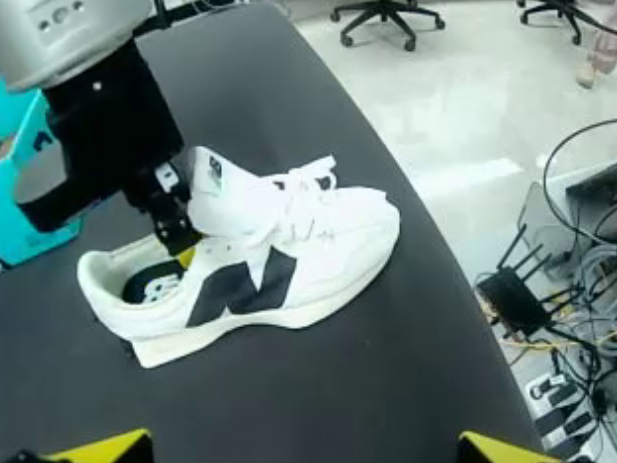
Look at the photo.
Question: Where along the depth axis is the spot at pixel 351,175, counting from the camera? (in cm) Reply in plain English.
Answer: From the viewpoint of this photo, the spot at pixel 351,175 is 48.6 cm away.

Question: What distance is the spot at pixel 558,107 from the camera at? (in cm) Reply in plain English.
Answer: Measured from the camera, the spot at pixel 558,107 is 172.0 cm away.

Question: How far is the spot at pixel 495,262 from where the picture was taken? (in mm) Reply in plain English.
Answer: In camera coordinates, the spot at pixel 495,262 has a depth of 1133 mm.

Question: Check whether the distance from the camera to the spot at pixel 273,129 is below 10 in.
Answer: No

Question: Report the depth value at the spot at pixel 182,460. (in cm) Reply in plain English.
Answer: Measured from the camera, the spot at pixel 182,460 is 30.9 cm away.

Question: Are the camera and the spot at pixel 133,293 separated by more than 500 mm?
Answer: No

